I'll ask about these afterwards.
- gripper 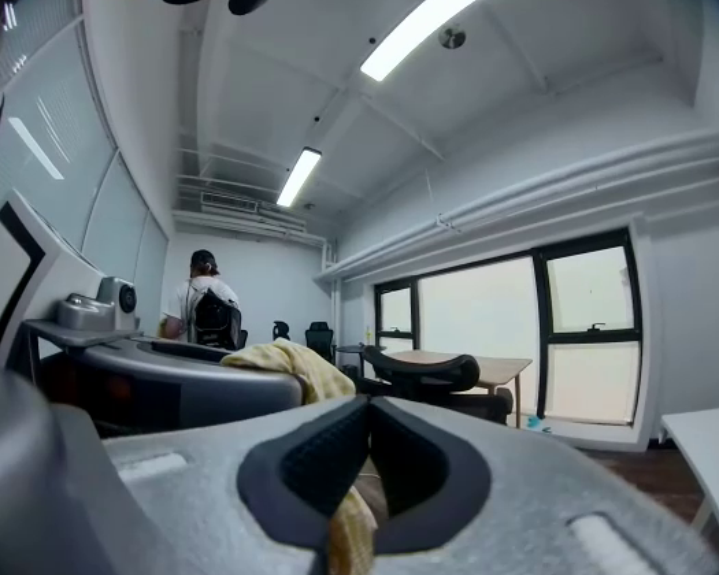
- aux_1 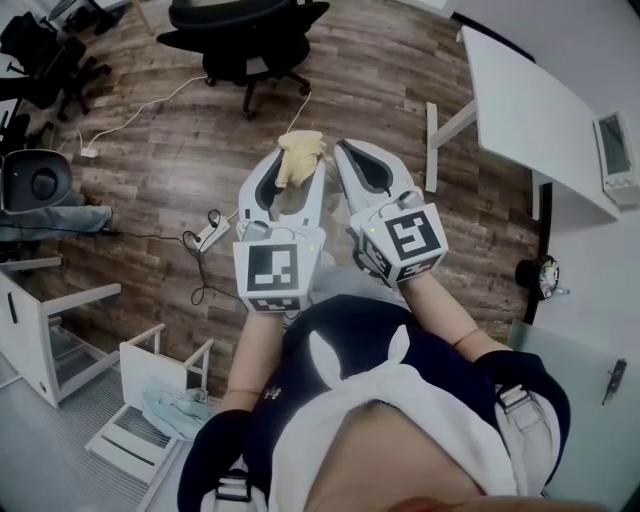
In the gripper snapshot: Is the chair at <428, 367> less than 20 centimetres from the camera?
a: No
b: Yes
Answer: a: No
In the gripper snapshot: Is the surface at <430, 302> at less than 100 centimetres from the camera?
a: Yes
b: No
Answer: b: No
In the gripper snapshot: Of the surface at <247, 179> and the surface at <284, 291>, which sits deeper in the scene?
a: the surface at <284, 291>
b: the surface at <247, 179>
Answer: a: the surface at <284, 291>
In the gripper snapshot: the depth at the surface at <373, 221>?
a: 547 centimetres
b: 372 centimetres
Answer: b: 372 centimetres
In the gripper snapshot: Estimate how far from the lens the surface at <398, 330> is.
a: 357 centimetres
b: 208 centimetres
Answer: a: 357 centimetres
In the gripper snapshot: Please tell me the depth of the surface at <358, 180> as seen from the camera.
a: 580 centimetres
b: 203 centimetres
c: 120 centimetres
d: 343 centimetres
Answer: d: 343 centimetres
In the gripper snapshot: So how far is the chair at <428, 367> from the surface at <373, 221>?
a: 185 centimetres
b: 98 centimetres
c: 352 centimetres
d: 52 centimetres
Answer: c: 352 centimetres
